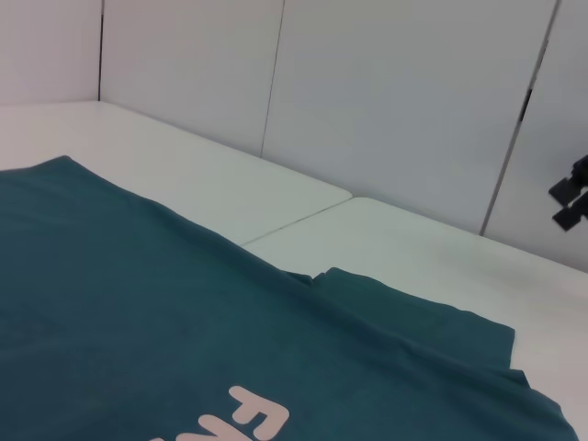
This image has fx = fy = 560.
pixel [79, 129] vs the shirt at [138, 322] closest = shirt at [138, 322]
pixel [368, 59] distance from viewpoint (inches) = 32
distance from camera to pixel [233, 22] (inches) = 36
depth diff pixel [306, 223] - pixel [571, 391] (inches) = 10
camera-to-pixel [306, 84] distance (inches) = 35
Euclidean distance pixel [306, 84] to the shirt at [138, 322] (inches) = 21
